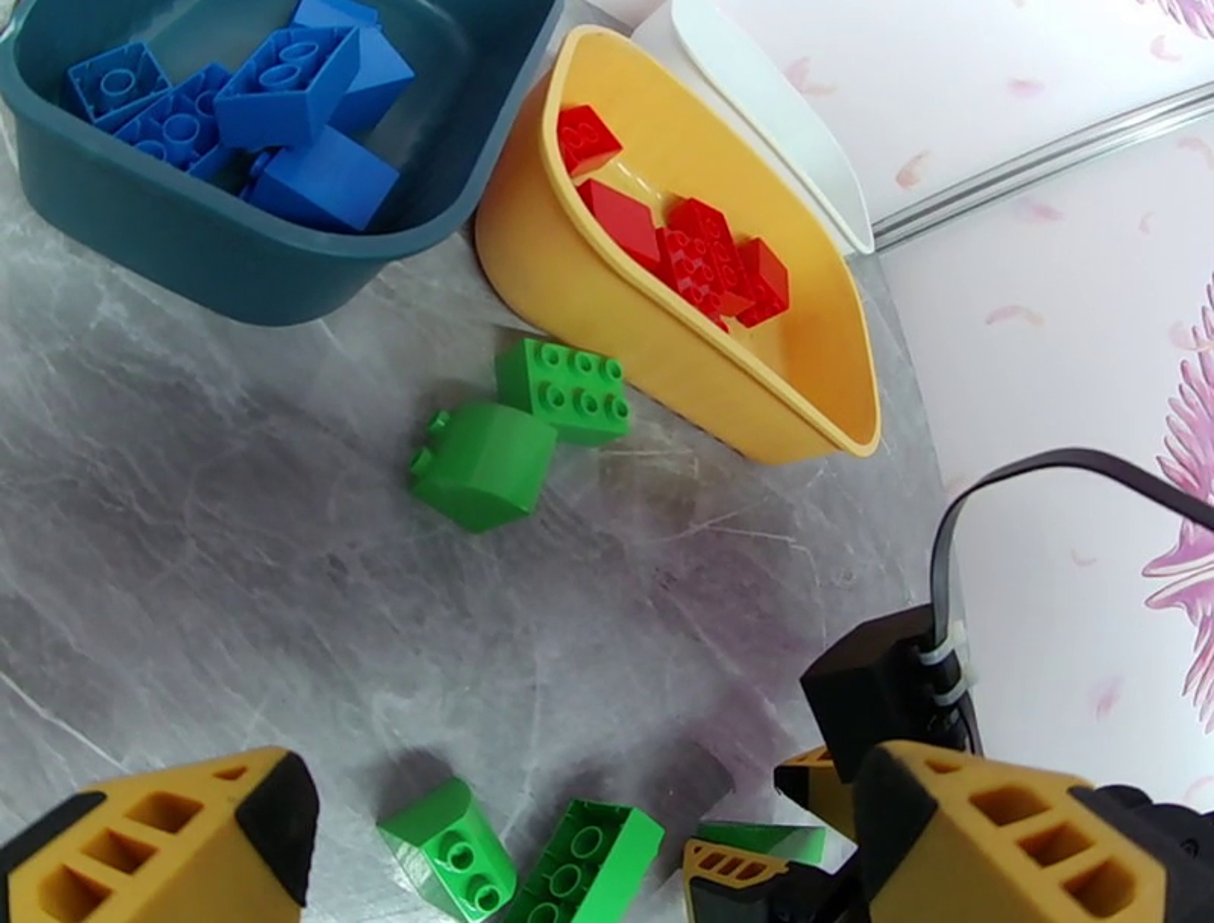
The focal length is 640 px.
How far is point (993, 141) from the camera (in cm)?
54.7
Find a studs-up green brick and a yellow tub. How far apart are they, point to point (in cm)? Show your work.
Studs-up green brick: pixel (571, 389), depth ≈ 23.4 cm
Yellow tub: pixel (782, 389), depth ≈ 24.9 cm
Difference across the image ≈ 8.5 cm
Depth difference = 24.9 - 23.4 = 1.5 cm
Total distance = sqrt(difference across the image^2 + depth difference^2) = sqrt(8.5^2 + 1.5^2) = 8.6 cm
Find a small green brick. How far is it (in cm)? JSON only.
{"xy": [798, 844], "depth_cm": 22.9}
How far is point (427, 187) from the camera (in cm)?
19.2
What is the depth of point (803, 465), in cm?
38.8
